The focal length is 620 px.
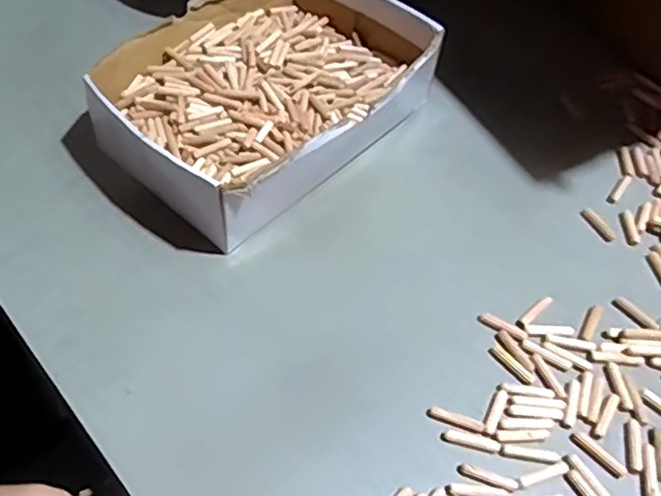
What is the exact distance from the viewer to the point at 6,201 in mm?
448

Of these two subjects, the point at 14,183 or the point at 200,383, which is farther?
the point at 14,183

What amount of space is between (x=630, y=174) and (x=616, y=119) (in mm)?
61

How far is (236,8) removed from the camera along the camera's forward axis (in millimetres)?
530

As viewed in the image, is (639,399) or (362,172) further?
(362,172)

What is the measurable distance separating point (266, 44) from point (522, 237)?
0.25m

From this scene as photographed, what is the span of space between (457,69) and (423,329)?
406mm

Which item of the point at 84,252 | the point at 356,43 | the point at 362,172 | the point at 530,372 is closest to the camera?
the point at 530,372

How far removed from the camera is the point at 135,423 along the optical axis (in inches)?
13.25

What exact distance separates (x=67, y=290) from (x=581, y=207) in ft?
1.21

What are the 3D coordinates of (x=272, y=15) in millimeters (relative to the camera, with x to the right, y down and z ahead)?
(-53, -206, 546)

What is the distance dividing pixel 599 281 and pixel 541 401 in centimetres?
10.3

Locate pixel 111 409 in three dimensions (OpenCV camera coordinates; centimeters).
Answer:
(-12.7, 9.3, 34.1)

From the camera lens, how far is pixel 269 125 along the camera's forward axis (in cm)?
45.6

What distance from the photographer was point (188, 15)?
503mm

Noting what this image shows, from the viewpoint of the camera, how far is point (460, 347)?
390 mm

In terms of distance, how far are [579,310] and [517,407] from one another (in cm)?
8.5

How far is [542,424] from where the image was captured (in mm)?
362

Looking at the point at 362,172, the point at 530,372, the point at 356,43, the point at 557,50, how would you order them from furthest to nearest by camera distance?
the point at 557,50 → the point at 356,43 → the point at 362,172 → the point at 530,372

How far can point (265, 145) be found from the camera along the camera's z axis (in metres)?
0.45

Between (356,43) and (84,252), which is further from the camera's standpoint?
(356,43)

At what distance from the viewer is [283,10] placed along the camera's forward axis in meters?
0.56

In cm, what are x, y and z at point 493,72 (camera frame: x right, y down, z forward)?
(17.2, -18.9, 69.4)
